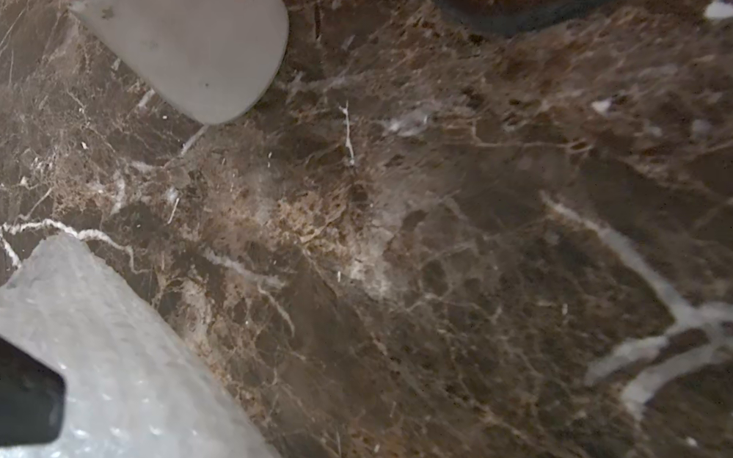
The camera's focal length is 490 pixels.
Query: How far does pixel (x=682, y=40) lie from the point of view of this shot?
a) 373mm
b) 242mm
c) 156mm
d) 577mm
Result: c
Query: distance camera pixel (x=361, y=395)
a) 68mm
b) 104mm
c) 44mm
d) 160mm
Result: d
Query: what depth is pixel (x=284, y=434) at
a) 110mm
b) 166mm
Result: b
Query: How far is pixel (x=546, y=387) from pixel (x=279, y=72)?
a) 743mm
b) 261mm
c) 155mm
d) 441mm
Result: c
